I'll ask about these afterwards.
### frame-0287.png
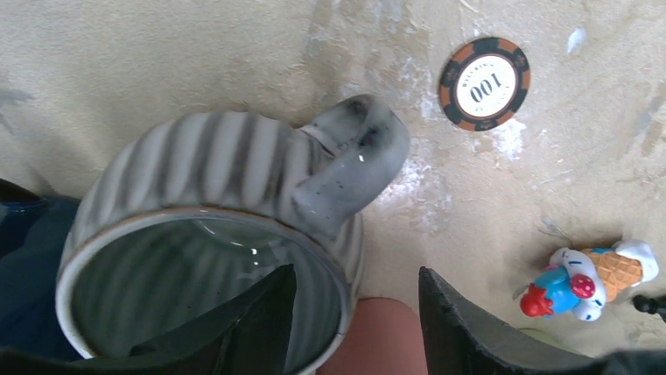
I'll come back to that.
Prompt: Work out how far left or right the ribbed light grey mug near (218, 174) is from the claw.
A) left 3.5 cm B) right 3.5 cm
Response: A) left 3.5 cm

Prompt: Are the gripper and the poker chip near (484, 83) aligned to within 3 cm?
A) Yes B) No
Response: B) No

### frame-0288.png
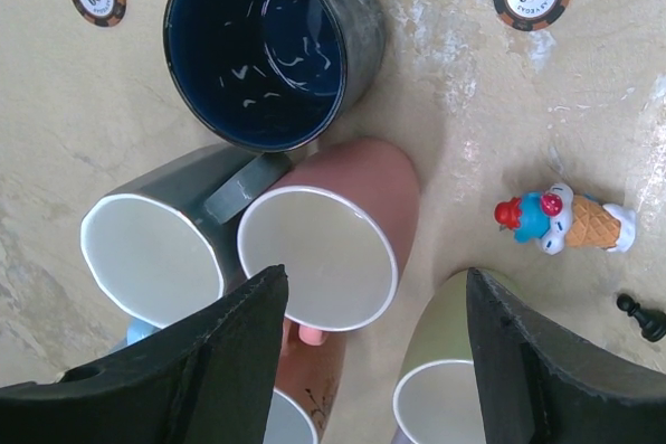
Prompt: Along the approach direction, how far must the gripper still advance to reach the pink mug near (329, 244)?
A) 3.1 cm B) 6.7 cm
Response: B) 6.7 cm

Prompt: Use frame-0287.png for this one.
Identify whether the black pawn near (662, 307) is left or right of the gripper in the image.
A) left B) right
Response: B) right

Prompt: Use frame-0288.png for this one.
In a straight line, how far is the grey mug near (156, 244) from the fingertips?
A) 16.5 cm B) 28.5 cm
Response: A) 16.5 cm

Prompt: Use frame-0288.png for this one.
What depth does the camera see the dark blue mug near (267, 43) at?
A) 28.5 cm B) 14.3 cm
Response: A) 28.5 cm

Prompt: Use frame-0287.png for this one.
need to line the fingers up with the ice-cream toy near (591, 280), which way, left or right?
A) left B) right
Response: B) right

